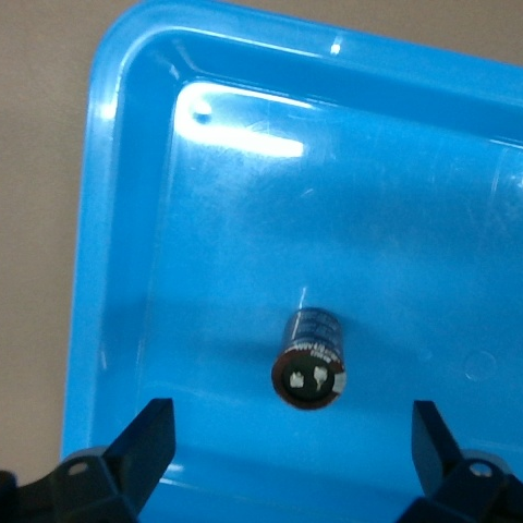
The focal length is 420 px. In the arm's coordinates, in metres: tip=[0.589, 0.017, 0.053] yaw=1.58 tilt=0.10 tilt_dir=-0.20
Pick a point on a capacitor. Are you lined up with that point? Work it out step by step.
Capacitor: pixel (309, 364)
Going straight down, the gripper lands at: (294, 413)
Offset right in the image ≈ 0.007 m
Offset up in the image ≈ 0.021 m
Image right, in the arm's axes = (cos(yaw), sin(yaw)) = (cos(1.58), sin(1.58)) = (-0.009, 1.000)
Image up, in the arm's axes = (-sin(yaw), cos(yaw)) = (-1.000, -0.009)
Move = offset right · image right + offset up · image up = 0.007 · (-0.009, 1.000) + 0.021 · (-1.000, -0.009) = (-0.021, 0.007) m
New position = tip + move = (0.589, 0.017) + (-0.021, 0.007) = (0.568, 0.024) m
Distance to move = √((-0.021)² + 0.007²) = 0.022 m
Lined up (within 0.02 m)? 0.022 ≥ 0.02, so no
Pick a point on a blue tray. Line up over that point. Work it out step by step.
Blue tray: pixel (466, 206)
Going straight down, the gripper lands at: (294, 413)
Offset right in the image ≈ 0.081 m
Offset up in the image ≈ 0.080 m
Image right, in the arm's axes = (cos(yaw), sin(yaw)) = (cos(1.58), sin(1.58)) = (-0.009, 1.000)
Image up, in the arm's axes = (-sin(yaw), cos(yaw)) = (-1.000, -0.009)
Move = offset right · image right + offset up · image up = 0.081 · (-0.009, 1.000) + 0.080 · (-1.000, -0.009) = (-0.081, 0.080) m
New position = tip + move = (0.589, 0.017) + (-0.081, 0.080) = (0.508, 0.097) m
Distance to move = √((-0.081)² + 0.080²) = 0.114 m
Already lined up (within 0.02 m)? 0.114 ≥ 0.02, so no
